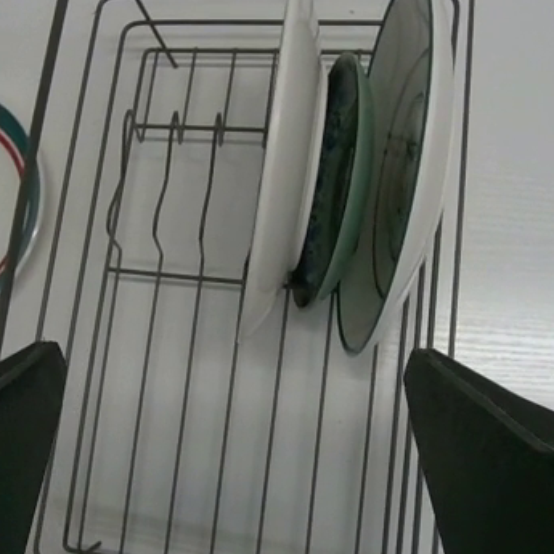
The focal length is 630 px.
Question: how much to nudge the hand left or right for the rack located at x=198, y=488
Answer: For the rack located at x=198, y=488: 2.5 cm left.

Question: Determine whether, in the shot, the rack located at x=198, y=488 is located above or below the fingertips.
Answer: In the shot, the rack located at x=198, y=488 is below the fingertips.

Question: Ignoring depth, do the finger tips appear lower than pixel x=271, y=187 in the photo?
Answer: Yes.

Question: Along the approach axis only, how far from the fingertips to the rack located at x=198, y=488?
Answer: Roughly 8.6 cm ahead of the tips.

